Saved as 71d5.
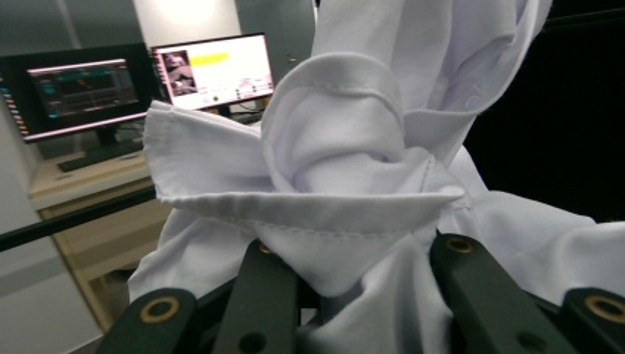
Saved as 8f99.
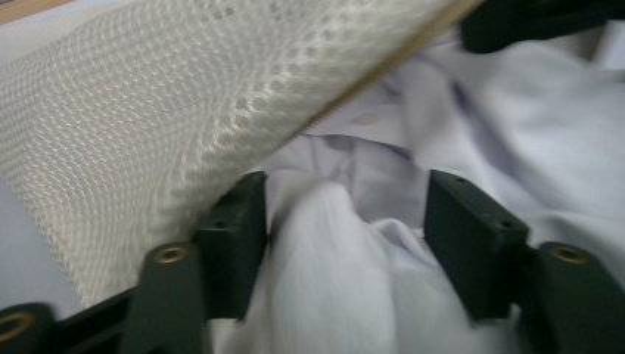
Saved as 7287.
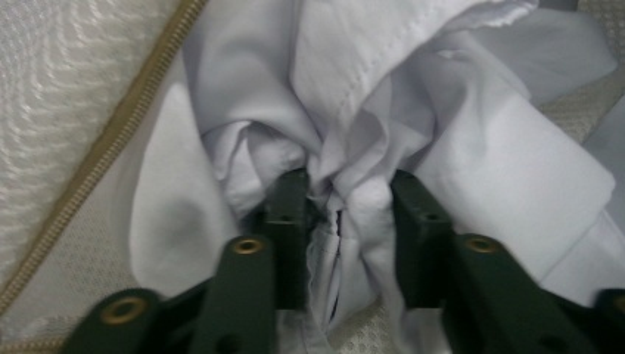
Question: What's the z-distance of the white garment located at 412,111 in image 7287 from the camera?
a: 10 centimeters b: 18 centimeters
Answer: a

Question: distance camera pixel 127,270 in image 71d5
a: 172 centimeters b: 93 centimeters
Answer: a

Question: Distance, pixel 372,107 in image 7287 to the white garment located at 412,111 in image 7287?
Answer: 2 centimeters

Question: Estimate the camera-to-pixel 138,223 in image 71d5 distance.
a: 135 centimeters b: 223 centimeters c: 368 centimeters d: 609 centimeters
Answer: a

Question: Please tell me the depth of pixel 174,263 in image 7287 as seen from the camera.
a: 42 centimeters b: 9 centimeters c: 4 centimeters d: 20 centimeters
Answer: b

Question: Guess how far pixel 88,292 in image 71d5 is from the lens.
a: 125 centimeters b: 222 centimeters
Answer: a

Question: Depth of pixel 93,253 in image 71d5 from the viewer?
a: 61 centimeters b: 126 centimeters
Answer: b

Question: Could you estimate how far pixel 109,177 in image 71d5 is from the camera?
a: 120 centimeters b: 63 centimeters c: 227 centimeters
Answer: a

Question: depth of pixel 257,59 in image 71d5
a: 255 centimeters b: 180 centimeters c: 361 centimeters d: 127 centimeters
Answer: b

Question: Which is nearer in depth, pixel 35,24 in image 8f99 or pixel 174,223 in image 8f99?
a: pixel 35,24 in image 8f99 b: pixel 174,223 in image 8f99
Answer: b

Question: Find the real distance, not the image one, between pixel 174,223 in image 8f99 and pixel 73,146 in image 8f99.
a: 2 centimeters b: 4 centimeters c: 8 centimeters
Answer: c

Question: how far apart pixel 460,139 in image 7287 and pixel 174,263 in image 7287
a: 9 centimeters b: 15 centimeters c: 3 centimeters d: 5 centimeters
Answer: a

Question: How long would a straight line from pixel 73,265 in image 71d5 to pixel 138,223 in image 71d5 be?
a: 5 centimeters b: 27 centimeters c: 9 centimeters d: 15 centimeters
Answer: b

